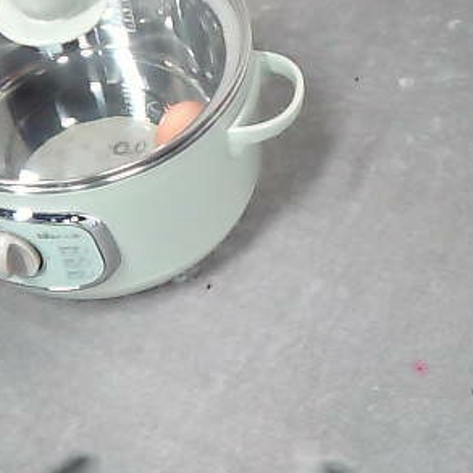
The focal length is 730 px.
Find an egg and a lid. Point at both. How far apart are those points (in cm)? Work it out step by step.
Egg: at (173, 115), depth ~ 50.7 cm
Lid: at (41, 68), depth ~ 54.1 cm
Gap in the image plane ~ 10.9 cm
Depth gap = 54.1 - 50.7 = 3.4 cm
Total distance = sqrt(gap in the image plane**2 + depth gap**2) = sqrt(10.9**2 + 3.4**2) = 11.4 cm
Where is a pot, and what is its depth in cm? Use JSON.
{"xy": [65, 91], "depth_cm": 55.6}
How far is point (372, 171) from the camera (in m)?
0.56
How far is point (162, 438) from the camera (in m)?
0.47
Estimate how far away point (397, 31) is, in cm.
63.3
